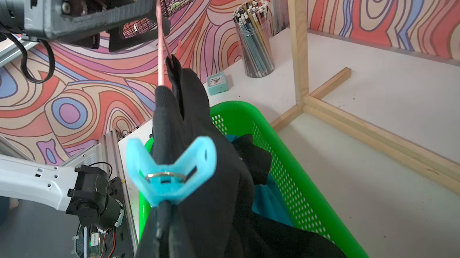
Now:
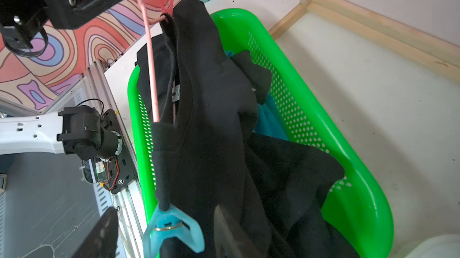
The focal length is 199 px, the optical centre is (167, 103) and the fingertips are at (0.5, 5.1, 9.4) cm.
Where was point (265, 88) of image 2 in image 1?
[265, 167]
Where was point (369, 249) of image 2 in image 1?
out of view
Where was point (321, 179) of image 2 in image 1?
out of view
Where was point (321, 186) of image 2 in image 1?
out of view
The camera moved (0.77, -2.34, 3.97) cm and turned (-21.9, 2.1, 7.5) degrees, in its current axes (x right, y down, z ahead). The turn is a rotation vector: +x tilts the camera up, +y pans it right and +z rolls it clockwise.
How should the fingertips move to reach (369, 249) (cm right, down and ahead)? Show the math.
In image 1: out of view, so can't triangulate
Depth ≈ 18.5 cm
Right of the camera ≈ 18.9 cm
Down from the camera ≈ 12.7 cm
From the fingertips = (right, down, depth) - fingertips = (18.9, 12.7, 18.5) - (0.5, 5.1, 9.4) = (18.4, 7.6, 9.1) cm
Is that point where the fingertips would close? no
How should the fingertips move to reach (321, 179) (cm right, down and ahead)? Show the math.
In image 1: out of view, so can't triangulate
Depth ≈ 20.2 cm
Right of the camera ≈ 15.8 cm
Down from the camera ≈ 7.2 cm
From the fingertips = (right, down, depth) - fingertips = (15.8, 7.2, 20.2) - (0.5, 5.1, 9.4) = (15.3, 2.1, 10.8) cm
Is that point where the fingertips would close? no
